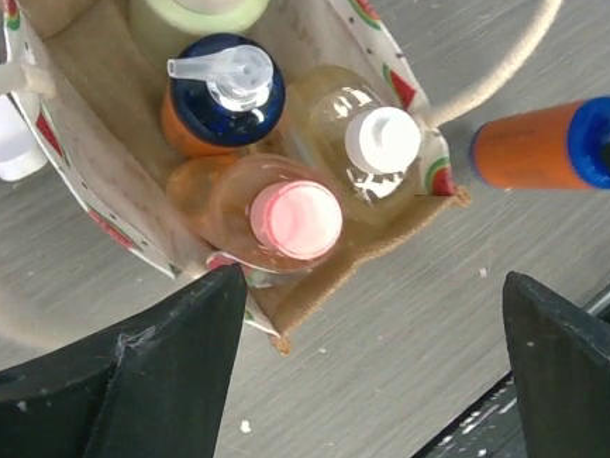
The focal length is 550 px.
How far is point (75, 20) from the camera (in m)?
0.348
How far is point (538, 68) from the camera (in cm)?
50.8
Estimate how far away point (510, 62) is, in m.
0.245
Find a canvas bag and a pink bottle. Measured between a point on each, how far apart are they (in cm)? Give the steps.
Canvas bag: pixel (85, 90), depth ~ 35.5 cm
Pink bottle: pixel (262, 207), depth ~ 21.9 cm
Gap in the image plane ~ 16.5 cm
Depth gap = 35.5 - 21.9 = 13.6 cm
Straight-line distance = sqrt(gap in the image plane**2 + depth gap**2) = sqrt(16.5**2 + 13.6**2) = 21.4 cm
